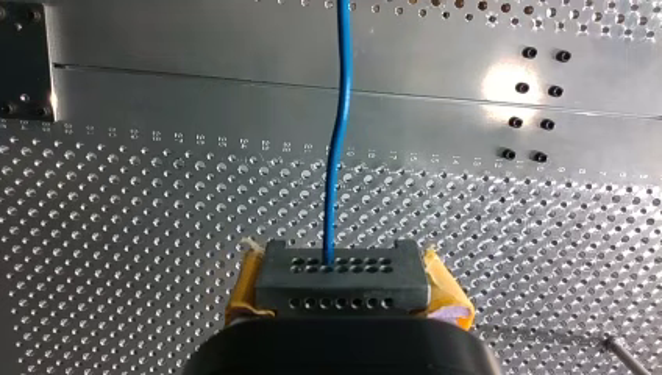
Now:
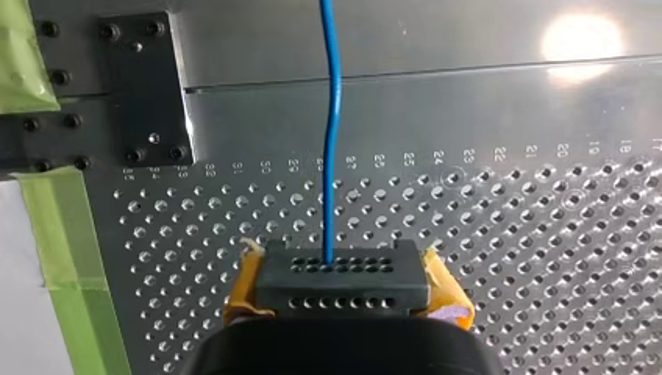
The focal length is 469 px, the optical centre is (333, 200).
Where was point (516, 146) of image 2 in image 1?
[299, 141]
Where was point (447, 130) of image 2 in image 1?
[251, 122]
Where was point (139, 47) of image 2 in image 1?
[19, 27]
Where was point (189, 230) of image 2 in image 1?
[48, 174]
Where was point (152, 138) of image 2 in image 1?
[23, 97]
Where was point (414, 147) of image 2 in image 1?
[227, 132]
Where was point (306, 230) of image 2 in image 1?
[142, 185]
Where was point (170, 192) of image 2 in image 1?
[35, 142]
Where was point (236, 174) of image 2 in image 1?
[89, 134]
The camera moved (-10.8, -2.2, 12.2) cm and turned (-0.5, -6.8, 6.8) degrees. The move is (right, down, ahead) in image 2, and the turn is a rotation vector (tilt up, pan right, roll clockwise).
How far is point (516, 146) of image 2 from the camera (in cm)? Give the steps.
Same point in image 1: (299, 141)
Lens distortion: small
Without the rotation = (299, 141) rotated by (0.5, 6.8, -6.8) degrees = (348, 138)
Parallax in x = 348 - 516 = -168 px
Pixels from centre = 348 - 333 = 15 px
Depth = (focal length * move right - pixels from centre * move ahead) / parallax = (469 * (-10.8) - 15 * 12.2) / (-168) = (-5065.2 - 183) / (-168) = -5248.2 / (-168) = 31.2 cm
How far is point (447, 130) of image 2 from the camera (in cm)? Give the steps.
Same point in image 1: (251, 122)
Lens distortion: small
Without the rotation = (251, 122) rotated by (0.5, 6.8, -6.8) degrees = (299, 126)
Parallax in x = 299 - 447 = -148 px
Pixels from centre = 299 - 333 = -34 px
Depth = (focal length * move right - pixels from centre * move ahead) / parallax = (469 * (-10.8) - (-34) * 12.2) / (-148) = (-5065.2 - (-414.8)) / (-148) = -4650.4 / (-148) = 31.4 cm
